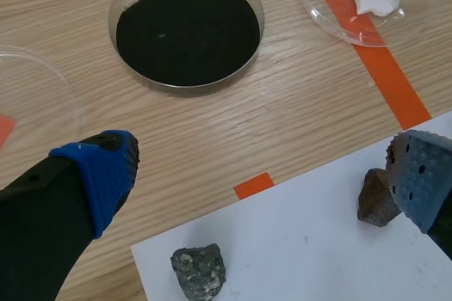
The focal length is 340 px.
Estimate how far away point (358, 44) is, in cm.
20.4
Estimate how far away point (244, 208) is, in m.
0.169
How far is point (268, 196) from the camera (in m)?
0.172
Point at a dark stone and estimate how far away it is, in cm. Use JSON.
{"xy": [200, 273], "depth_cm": 14.0}
